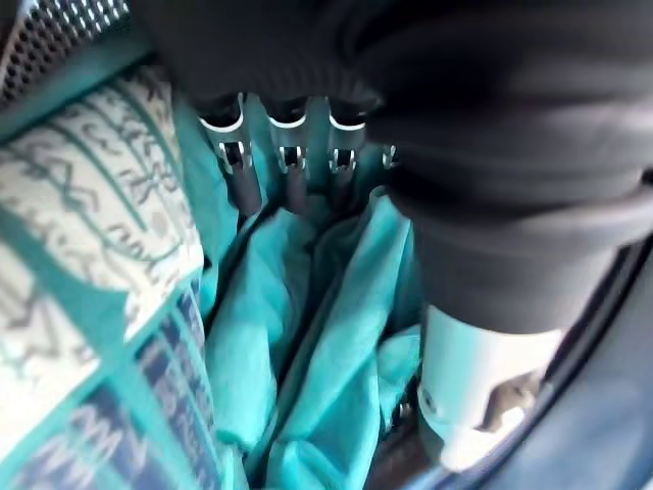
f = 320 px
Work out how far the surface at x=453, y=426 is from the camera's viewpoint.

0.093 m.

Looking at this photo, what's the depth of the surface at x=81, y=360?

0.079 m.

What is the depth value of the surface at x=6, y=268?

0.069 m.

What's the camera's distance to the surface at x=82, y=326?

0.080 m.

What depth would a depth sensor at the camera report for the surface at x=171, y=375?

0.067 m.

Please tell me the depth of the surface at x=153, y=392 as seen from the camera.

0.066 m.

